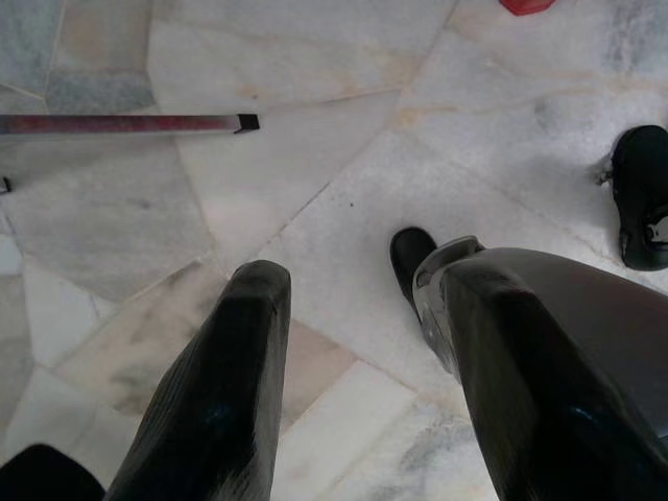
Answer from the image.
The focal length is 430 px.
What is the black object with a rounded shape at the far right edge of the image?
It appears to be a black shoe.
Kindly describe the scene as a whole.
The camera looks down at a floor of irregular pale grey, white and tan stone slabs, with two glossy black gripper fingers extending from the lower edge. Black footwear appears near the centre and at the right edge, and a curved grey form lies partly behind the right finger. A narrow reddish bar with a black end enters from the left, and a small part of a red object is visible at the top.
For this image, determine the depth of the point at (126,124). Measure in cm.
45.7 centimetres
What's the distance from my viewpoint to point (628,239), in cm?
59.1 centimetres
Work out how far point (518,326) is from the camera's viewpoint. Measure in cm.
6.8 centimetres
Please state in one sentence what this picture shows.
The picture shows a downward view of a marble-like floor between two dark gripper fingers, with black footwear and a narrow reddish bar with metallic edges also visible.
